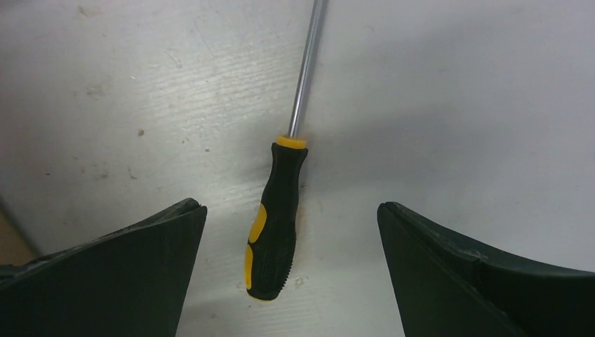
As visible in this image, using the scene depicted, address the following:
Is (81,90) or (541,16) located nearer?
(541,16)

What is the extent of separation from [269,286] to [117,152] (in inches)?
5.03

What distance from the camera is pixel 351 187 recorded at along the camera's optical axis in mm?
191

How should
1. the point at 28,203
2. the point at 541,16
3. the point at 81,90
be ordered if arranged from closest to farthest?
the point at 541,16, the point at 81,90, the point at 28,203

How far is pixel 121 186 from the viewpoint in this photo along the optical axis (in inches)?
7.86

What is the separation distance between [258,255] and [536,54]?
0.192 metres

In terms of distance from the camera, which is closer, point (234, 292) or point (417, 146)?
point (417, 146)

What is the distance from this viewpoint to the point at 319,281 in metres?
0.212

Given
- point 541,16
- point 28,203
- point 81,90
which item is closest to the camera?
point 541,16

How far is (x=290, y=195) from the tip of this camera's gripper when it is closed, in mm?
29

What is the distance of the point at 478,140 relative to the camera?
17.9 centimetres

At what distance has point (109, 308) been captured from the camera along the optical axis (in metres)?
0.074

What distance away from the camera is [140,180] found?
198 mm

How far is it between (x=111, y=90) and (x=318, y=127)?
0.127m

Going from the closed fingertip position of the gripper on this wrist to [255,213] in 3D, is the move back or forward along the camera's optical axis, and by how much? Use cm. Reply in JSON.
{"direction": "forward", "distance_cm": 5.0}

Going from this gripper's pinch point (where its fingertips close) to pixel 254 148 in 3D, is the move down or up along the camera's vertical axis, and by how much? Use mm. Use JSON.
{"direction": "up", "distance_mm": 30}

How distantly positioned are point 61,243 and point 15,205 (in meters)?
0.039

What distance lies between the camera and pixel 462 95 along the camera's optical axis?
0.566 feet

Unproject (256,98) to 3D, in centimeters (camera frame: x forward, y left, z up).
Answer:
(17.9, 2.3, 4.1)

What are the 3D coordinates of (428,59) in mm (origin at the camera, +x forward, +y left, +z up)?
(168, -74, 61)

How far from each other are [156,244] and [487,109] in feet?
0.600

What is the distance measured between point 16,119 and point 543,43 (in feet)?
1.032

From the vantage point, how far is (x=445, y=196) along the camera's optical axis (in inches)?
7.47

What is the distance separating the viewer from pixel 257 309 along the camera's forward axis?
22.1cm

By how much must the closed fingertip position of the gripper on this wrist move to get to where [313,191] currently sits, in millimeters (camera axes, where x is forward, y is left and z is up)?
(44, -15, 4)

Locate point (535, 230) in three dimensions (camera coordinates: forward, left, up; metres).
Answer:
(0.192, -0.154, -0.040)

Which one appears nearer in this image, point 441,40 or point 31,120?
point 441,40
